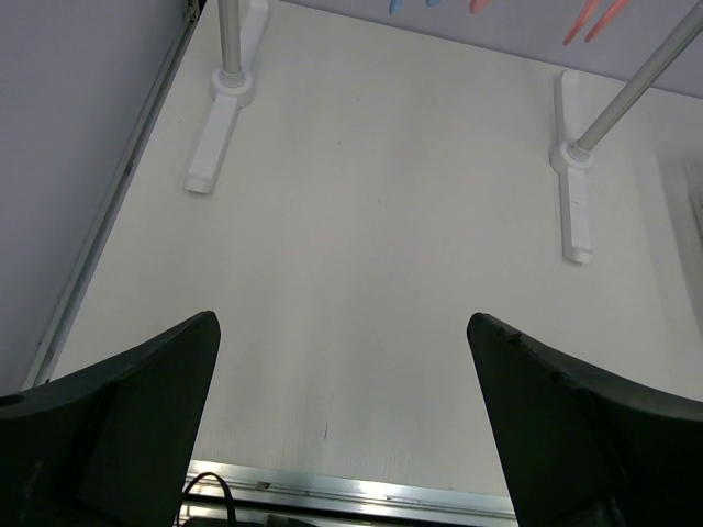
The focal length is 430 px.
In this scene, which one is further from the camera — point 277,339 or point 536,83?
point 536,83

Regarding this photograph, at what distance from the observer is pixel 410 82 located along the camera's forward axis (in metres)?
0.68

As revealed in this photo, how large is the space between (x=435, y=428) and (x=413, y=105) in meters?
0.47

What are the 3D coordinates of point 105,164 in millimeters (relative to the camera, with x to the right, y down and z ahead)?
(-314, -132, 540)

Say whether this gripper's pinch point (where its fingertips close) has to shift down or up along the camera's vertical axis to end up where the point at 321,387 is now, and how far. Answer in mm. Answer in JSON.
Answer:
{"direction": "down", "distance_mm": 110}

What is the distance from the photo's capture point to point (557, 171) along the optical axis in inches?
25.50

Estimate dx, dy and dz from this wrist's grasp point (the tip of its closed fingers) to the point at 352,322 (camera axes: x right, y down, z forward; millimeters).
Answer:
(1, 44, 348)

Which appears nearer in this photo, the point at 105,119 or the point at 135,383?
the point at 135,383

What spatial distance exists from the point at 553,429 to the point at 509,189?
0.58 metres

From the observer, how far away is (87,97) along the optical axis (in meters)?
0.47

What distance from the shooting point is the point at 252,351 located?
0.47m

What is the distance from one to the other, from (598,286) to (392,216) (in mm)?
294

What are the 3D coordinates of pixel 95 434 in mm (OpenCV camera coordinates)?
(-47, 30, 76)

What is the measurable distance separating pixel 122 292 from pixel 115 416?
1.438ft

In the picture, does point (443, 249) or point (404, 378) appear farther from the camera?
point (443, 249)

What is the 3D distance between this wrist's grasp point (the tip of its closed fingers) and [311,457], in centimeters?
33.4

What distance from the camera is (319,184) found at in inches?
22.36

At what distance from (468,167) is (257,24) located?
15.33 inches

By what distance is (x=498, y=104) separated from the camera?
2.263 ft

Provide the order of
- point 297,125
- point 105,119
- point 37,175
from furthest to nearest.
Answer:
point 297,125 > point 105,119 > point 37,175

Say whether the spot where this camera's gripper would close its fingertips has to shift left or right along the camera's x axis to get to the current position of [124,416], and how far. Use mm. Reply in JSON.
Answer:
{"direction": "left", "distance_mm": 44}

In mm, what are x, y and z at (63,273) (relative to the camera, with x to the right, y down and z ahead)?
(-327, 7, 478)

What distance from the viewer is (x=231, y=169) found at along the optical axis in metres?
0.56

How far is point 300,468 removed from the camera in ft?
1.40

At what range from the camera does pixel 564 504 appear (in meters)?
0.09

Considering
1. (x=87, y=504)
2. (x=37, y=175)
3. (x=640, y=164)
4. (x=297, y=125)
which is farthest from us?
(x=640, y=164)

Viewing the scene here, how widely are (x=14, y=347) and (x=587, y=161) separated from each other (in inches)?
29.81
